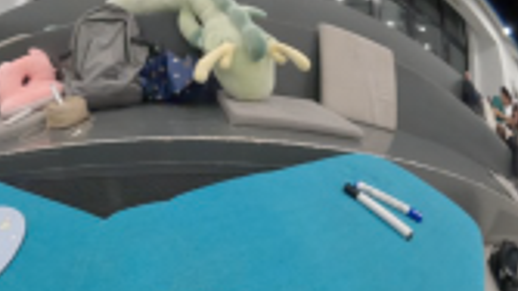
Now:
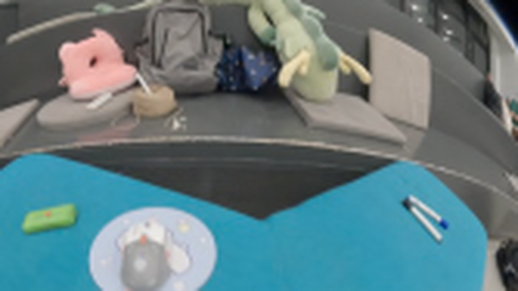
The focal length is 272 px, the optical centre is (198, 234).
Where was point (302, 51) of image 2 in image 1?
[224, 42]
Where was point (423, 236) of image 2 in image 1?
[379, 230]
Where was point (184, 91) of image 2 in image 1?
[104, 102]
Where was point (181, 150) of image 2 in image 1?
[71, 155]
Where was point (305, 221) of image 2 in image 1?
[162, 213]
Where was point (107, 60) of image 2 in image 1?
[37, 78]
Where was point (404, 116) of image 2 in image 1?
[365, 115]
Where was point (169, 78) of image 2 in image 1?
[86, 89]
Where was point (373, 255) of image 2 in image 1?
[272, 257]
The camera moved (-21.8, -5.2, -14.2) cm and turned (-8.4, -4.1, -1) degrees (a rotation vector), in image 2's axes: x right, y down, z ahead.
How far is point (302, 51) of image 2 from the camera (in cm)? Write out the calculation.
In image 1: (224, 42)
Lens distortion: too large to triangulate
Estimated depth ≈ 72.5 cm
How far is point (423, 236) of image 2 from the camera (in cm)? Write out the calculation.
In image 1: (379, 230)
Lens distortion: too large to triangulate
Estimated depth ≈ 44.8 cm
